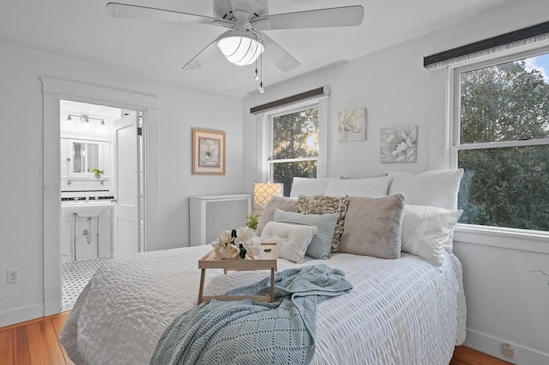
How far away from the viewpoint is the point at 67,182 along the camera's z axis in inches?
194

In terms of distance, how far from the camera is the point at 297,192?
9.91ft

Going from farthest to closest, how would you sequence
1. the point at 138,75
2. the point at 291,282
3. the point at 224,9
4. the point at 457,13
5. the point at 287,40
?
the point at 138,75, the point at 287,40, the point at 457,13, the point at 224,9, the point at 291,282

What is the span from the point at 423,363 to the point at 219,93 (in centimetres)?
370

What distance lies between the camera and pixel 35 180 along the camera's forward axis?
2.83 meters

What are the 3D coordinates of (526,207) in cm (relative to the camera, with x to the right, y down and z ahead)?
(172, 17, 197)

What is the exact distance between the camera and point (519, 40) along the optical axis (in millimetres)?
1896

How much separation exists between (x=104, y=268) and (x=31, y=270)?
1.68 m

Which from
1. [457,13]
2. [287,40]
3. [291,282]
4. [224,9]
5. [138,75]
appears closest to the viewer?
[291,282]

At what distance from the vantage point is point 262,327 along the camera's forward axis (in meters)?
0.93

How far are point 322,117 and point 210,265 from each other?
7.77ft

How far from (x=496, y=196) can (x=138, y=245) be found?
141 inches

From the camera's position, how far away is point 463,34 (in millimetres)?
2188

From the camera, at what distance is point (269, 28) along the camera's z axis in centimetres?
170

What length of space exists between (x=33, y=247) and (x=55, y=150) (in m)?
0.92

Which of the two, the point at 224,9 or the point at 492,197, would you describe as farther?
the point at 492,197

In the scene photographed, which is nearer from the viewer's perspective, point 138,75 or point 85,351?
point 85,351

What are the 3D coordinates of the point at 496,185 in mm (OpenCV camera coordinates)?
(1608, 22, 2100)

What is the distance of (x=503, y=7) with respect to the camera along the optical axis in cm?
199

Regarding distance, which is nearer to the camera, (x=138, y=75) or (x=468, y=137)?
(x=468, y=137)

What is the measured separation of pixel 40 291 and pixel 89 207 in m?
2.01

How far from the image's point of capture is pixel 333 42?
2.55 m

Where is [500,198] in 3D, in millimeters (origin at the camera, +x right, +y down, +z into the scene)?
(1624, 115, 2082)
